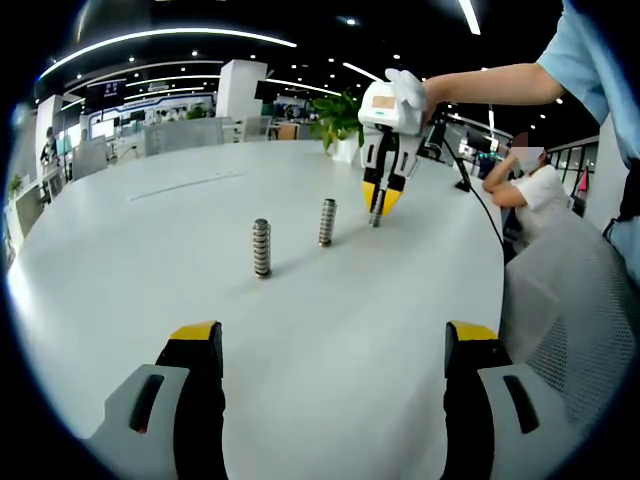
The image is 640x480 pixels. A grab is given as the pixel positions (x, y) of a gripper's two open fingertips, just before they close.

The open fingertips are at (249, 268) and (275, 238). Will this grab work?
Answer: Yes

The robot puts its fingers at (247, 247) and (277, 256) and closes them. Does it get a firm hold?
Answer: Yes

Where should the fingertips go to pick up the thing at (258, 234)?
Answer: [[233, 246], [294, 257]]

